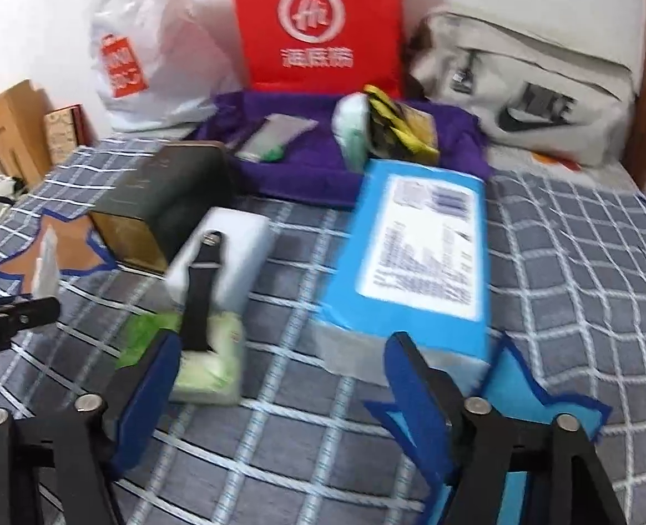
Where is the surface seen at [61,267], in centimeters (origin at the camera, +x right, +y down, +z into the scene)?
(-25.8, 0.8, 26.7)

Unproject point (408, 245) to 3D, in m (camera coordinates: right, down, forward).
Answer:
(0.050, -0.009, 0.194)

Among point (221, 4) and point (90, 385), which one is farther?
point (221, 4)

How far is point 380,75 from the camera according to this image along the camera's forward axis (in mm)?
411

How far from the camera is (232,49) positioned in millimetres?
498

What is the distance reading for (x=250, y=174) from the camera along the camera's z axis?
313 millimetres

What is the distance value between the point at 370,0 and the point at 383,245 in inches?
13.83

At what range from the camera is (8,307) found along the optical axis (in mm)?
140

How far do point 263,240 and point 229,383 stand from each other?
0.11m

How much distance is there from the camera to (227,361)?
0.18m

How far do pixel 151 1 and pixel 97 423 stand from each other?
494 mm

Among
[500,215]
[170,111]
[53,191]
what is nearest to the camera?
[500,215]

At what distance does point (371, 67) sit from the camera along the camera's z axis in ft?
1.33

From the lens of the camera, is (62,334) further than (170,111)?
No

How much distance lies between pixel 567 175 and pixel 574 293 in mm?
236

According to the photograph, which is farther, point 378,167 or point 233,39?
point 233,39

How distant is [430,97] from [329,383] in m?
0.42

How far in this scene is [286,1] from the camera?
14.13 inches

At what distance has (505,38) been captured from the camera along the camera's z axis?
0.33m

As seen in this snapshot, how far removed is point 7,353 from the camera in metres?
0.20

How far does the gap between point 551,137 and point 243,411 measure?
48.0cm

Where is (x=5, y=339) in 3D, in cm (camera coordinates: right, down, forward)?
(-16.4, 4.4, 11.8)

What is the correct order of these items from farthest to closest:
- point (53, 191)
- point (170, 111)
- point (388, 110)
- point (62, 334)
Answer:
point (170, 111), point (53, 191), point (388, 110), point (62, 334)
